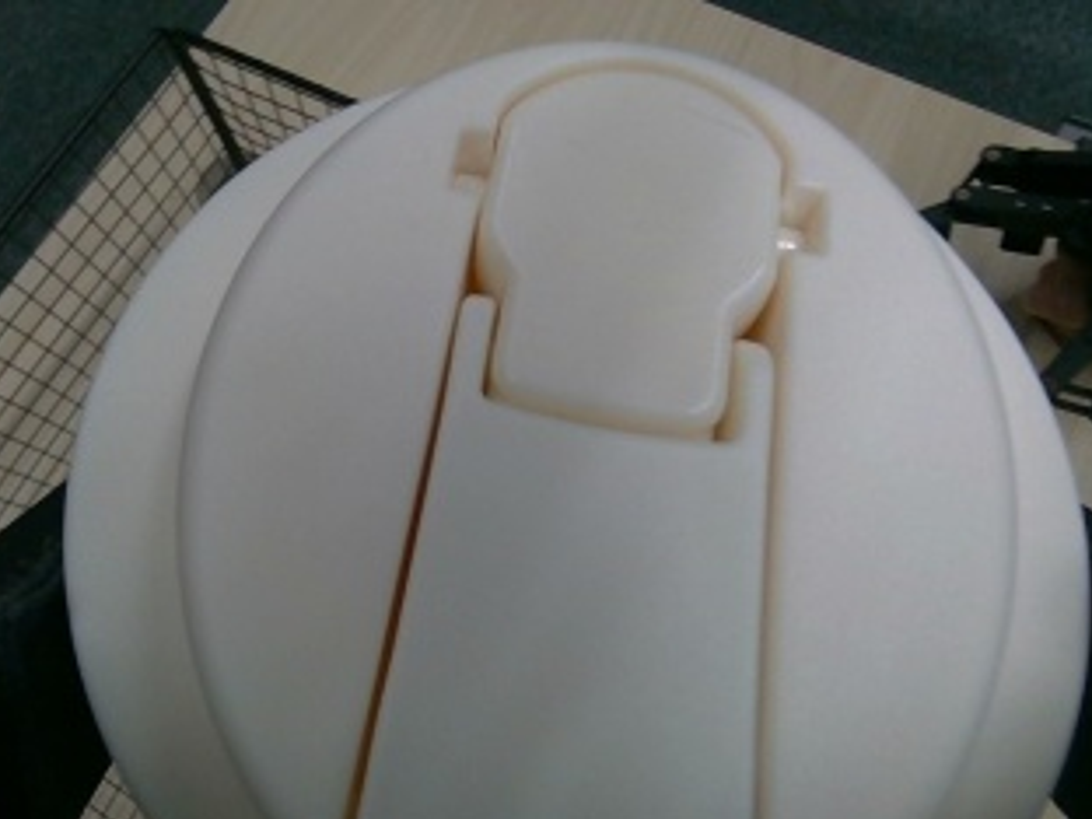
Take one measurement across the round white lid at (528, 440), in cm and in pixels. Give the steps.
Real span ~ 9.3 cm
Endpoints: (78, 440), (1062, 440)
Span in pixels = 1062 - 78 = 984 px
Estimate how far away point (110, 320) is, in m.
0.433
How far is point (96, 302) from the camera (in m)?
0.436
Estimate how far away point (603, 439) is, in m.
0.063
